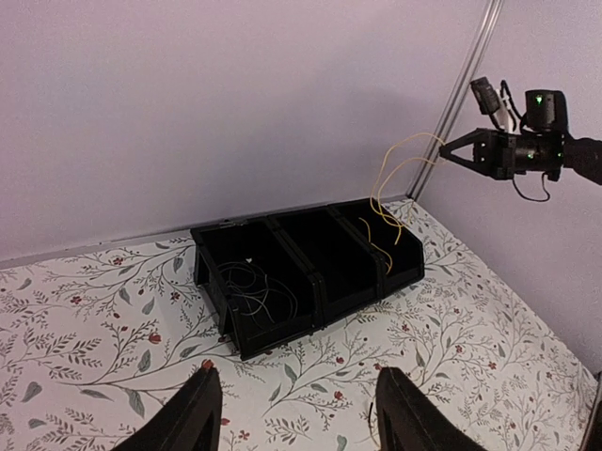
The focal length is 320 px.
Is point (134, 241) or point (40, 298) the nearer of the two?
point (40, 298)

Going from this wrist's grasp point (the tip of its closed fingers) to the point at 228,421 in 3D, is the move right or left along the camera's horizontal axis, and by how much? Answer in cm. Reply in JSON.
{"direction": "left", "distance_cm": 7.7}

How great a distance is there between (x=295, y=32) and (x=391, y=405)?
48.2 cm

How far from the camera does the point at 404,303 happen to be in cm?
51.8

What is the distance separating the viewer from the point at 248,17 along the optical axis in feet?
1.22

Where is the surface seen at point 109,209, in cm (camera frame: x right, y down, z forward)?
(-29.4, -1.8, 44.2)

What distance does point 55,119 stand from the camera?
31.5 centimetres

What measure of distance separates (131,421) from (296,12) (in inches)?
22.19

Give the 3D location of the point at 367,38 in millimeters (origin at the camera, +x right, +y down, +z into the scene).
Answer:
(122, -321, 492)

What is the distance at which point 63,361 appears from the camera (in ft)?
0.93

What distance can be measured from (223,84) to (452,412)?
57.0 cm

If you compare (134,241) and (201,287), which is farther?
(134,241)

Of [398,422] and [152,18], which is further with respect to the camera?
[152,18]

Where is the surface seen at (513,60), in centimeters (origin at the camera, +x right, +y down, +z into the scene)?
(51.5, -38.5, 58.2)

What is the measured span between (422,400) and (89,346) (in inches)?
15.34

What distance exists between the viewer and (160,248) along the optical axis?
47.5 centimetres

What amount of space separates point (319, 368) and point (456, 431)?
0.36 m

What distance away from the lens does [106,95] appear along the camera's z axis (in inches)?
13.34

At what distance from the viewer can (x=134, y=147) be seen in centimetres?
40.6

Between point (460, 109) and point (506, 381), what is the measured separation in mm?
654

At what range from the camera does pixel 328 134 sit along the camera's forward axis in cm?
59.5

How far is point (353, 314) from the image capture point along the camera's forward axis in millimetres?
475

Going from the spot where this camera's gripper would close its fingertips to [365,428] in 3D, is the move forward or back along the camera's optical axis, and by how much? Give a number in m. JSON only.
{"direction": "forward", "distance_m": 0.233}

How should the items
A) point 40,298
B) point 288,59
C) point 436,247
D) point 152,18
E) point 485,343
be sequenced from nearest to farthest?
point 152,18
point 40,298
point 288,59
point 485,343
point 436,247

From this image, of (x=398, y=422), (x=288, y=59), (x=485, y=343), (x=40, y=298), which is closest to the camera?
(x=398, y=422)

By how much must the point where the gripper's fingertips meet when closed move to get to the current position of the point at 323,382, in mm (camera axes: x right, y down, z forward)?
(31, 152, 275)

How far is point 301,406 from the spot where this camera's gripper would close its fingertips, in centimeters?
29.4
